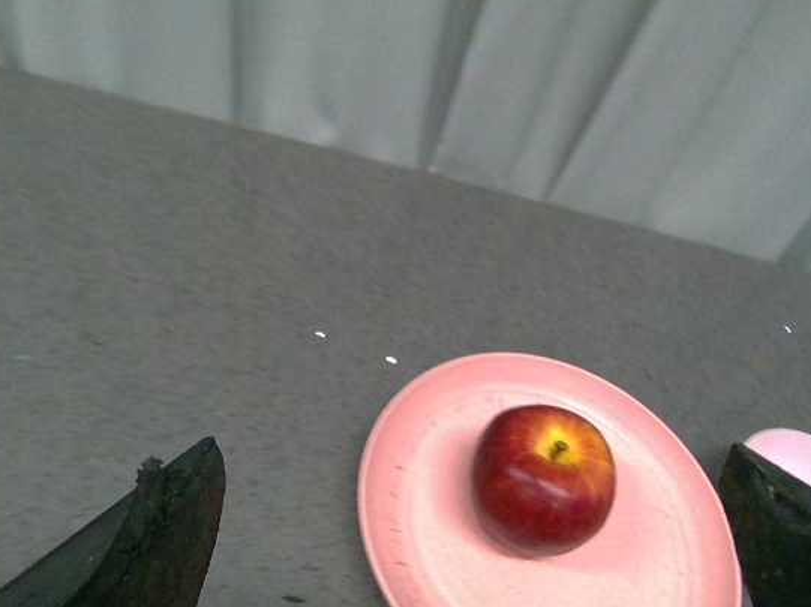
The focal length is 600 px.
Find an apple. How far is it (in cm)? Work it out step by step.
Position in the image: (541, 475)
Edge pixels: (543, 405), (543, 555)
Size in the image = 555 − 405 = 150 px
Physical size ≈ 7.8 cm
Distance = focal length × physical size ÷ size in the image = 600 × 7.8 ÷ 150 = 31.2 cm
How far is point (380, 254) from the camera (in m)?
0.51
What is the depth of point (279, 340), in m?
0.42
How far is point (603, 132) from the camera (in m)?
0.55
